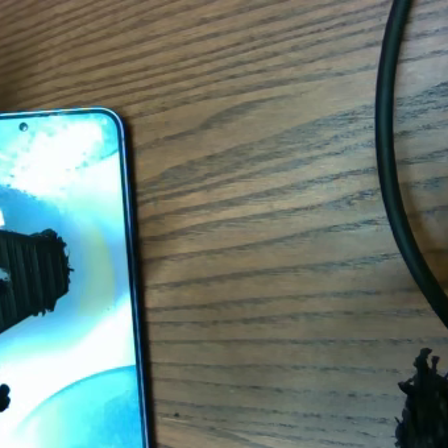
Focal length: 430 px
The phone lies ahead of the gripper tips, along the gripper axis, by 3.6 inches.
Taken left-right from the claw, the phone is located 2.7 inches left.
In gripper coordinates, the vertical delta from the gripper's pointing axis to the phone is 1.0 inches up.
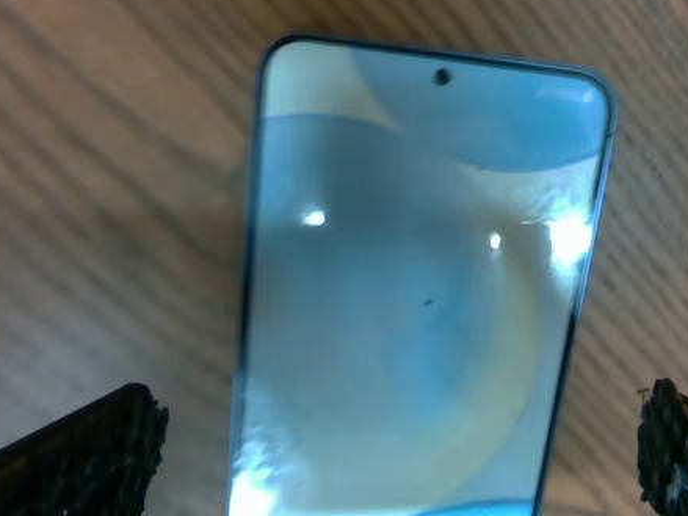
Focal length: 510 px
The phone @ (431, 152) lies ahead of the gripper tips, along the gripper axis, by 1.3 inches.
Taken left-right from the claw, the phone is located 0.2 inches right.
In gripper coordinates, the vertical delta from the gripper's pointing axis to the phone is 1.6 inches up.
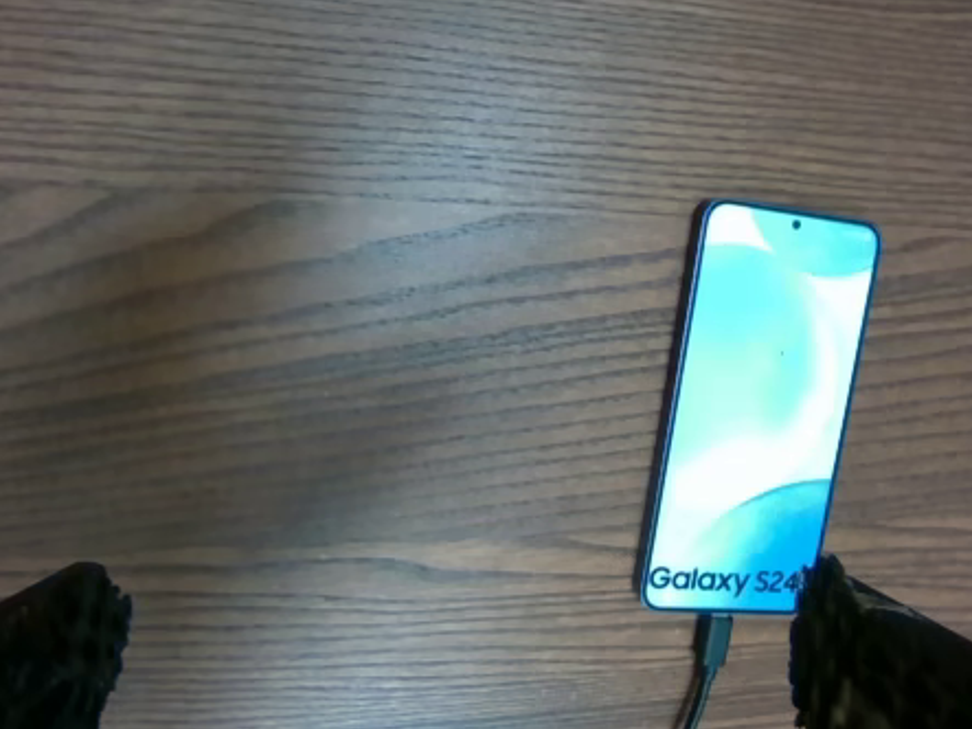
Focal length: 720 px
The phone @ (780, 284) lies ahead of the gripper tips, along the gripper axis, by 7.1 inches.
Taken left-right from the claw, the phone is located 4.6 inches right.
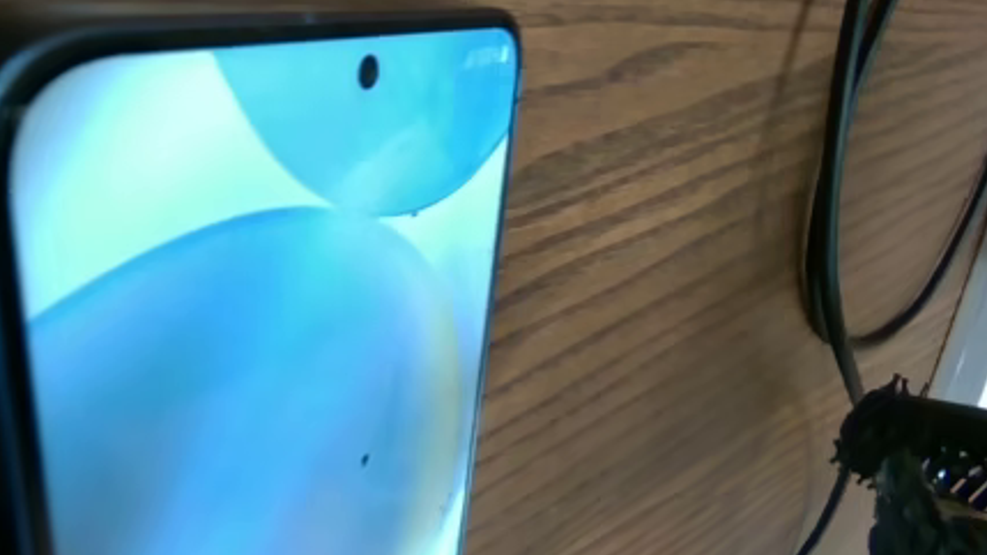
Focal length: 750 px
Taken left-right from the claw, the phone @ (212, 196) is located 1.2 inches left.
